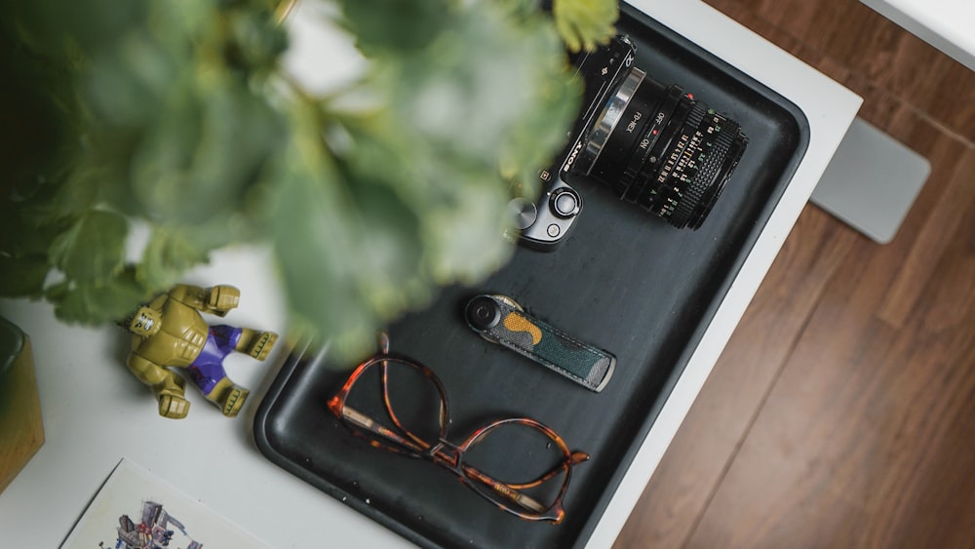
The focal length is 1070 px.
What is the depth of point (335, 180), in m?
0.323
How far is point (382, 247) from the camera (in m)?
0.323
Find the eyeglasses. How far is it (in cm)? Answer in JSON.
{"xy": [462, 457], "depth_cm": 59.2}
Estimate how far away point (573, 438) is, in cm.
60.3
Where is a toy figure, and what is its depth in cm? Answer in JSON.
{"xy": [191, 347], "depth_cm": 54.3}
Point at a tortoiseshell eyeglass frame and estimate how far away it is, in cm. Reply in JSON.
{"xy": [450, 450], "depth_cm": 58.7}
